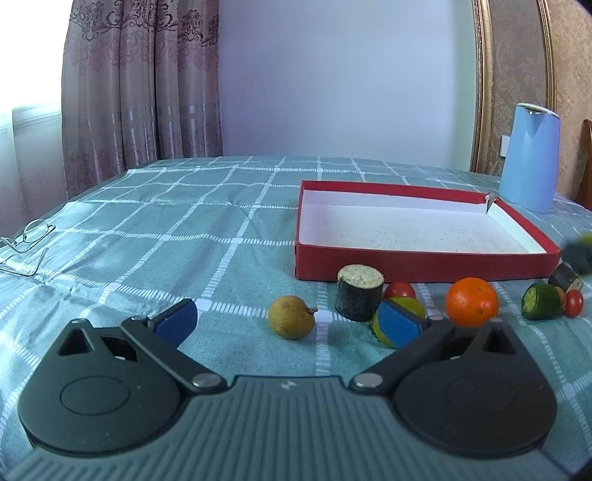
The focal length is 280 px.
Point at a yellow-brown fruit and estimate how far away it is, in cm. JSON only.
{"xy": [291, 316], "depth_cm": 16.3}
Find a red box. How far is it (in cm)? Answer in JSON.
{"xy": [418, 265], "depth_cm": 20.9}
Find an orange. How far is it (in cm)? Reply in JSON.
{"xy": [472, 302], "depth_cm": 16.0}
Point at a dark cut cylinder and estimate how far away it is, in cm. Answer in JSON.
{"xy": [359, 292], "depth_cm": 17.6}
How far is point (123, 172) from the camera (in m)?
0.615
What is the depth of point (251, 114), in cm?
126.5
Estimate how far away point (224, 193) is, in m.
0.435
